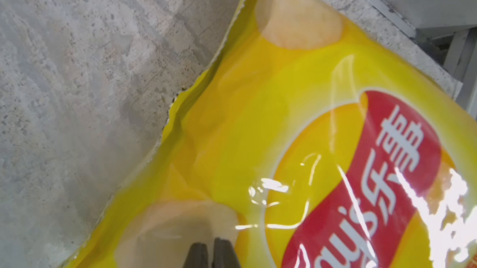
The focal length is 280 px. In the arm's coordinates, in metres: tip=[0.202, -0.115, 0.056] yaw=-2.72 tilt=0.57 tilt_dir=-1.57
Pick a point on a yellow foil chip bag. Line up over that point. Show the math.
Yellow foil chip bag: at (380, 144)
Spot straight below the gripper: (187, 206)
Offset right in the picture ≈ 0.054 m
Offset up in the picture ≈ 0.036 m
Picture right, in the arm's axes = (cos(yaw), sin(yaw)) = (cos(-2.72), sin(-2.72)) = (-0.912, -0.409)
Picture up, in the arm's axes = (-sin(yaw), cos(yaw)) = (0.409, -0.912)
Move = offset right × picture right + offset up × picture up = 0.054 × (-0.912, -0.409) + 0.036 × (0.409, -0.912) = (-0.035, -0.055) m
Goal = tip + move = (0.202, -0.115) + (-0.035, -0.055) = (0.167, -0.170) m
Length of the move = √((-0.035)² + (-0.055)²) = 0.065 m
Lined up already (within 0.02 m)? 0.065 ≥ 0.02, so no
